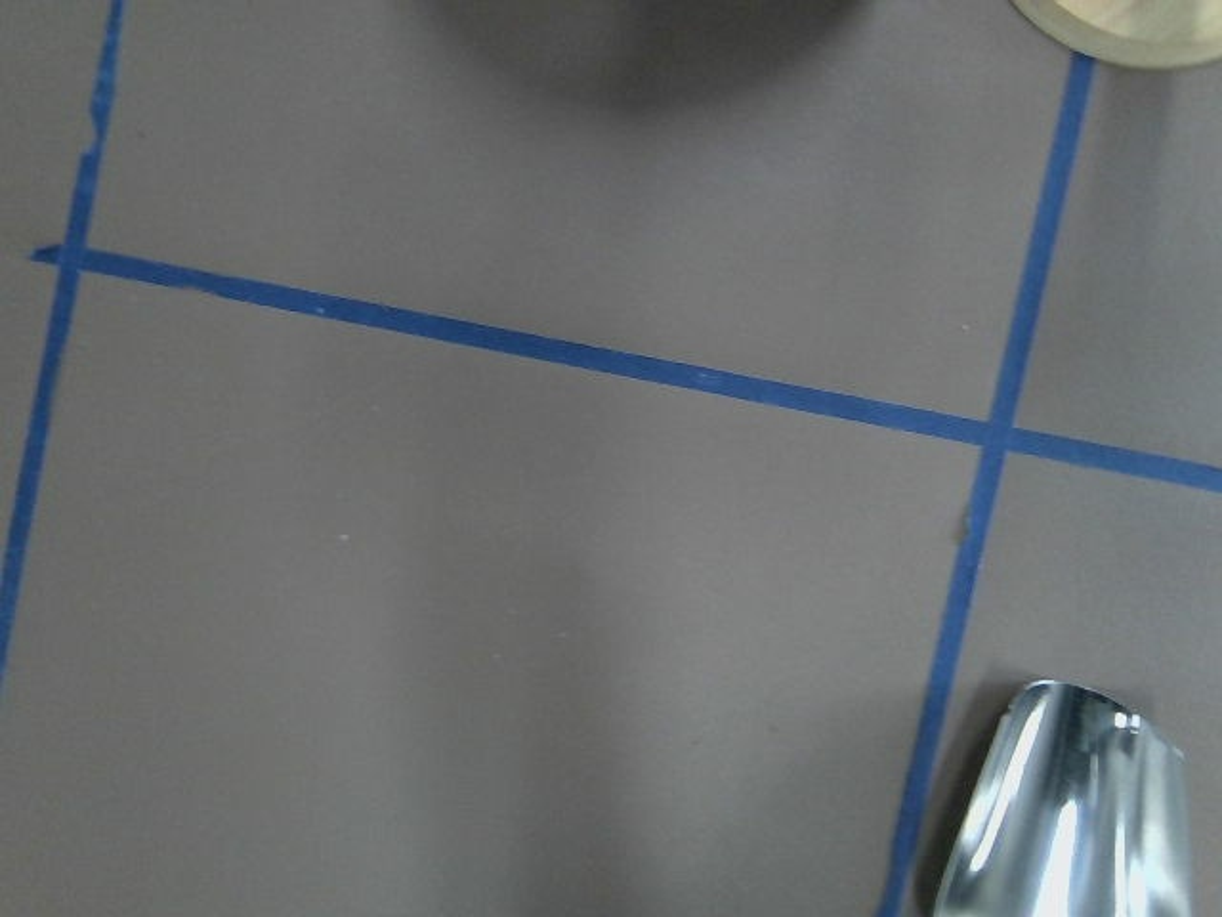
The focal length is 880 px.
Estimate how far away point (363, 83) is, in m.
0.37
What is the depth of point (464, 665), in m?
0.38
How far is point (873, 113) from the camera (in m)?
0.36
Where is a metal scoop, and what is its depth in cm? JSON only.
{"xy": [1075, 826], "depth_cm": 35.1}
